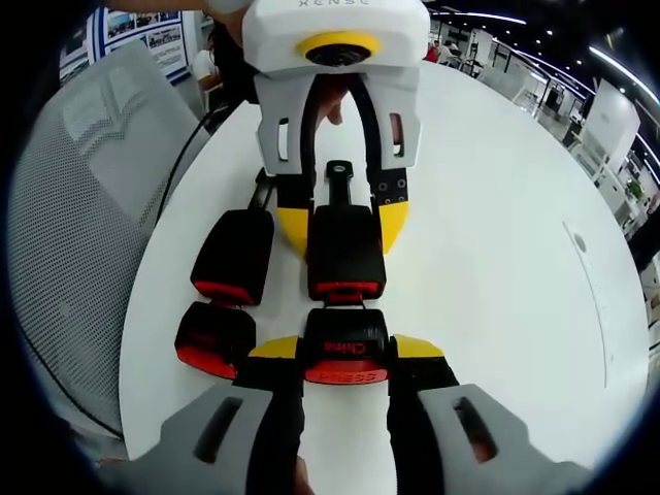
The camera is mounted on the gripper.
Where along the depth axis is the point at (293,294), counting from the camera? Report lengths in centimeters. 15.7 centimeters
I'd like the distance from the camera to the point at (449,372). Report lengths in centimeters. 6.7 centimeters
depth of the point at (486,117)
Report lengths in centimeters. 41.4 centimeters
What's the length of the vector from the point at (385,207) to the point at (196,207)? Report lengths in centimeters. 19.9 centimeters
